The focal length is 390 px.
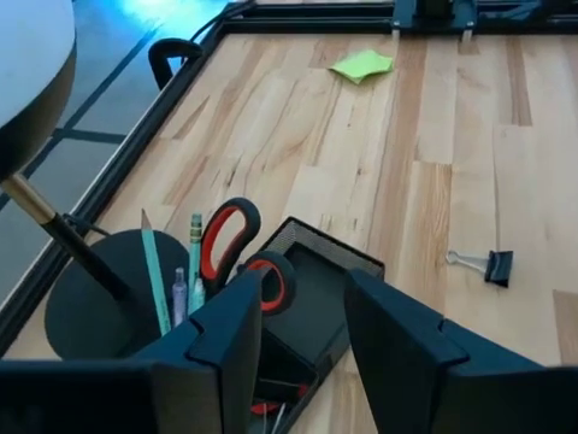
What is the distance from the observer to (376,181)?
458 millimetres

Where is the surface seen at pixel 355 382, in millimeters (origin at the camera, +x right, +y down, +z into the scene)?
(55, 136, 321)

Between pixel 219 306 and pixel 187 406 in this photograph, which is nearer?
pixel 187 406

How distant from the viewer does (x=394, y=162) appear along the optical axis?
0.47 meters

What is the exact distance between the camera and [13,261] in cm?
151.4

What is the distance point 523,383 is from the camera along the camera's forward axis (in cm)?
4.3

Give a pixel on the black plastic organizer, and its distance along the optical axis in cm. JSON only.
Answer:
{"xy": [322, 289], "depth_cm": 37.4}

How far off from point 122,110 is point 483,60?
1.97 m

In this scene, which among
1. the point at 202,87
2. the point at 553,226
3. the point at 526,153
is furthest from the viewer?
the point at 202,87

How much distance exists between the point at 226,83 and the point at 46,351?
0.45 meters

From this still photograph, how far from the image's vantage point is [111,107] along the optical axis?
83.62 inches

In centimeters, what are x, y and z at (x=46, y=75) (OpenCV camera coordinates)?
(-11.3, -6.6, 17.6)

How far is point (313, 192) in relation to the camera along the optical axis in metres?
0.46

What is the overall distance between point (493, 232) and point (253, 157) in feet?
0.94

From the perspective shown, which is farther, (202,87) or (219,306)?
(202,87)

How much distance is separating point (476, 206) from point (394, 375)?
390mm

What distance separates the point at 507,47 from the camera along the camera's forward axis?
592 millimetres

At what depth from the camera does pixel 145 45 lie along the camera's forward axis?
2546 millimetres
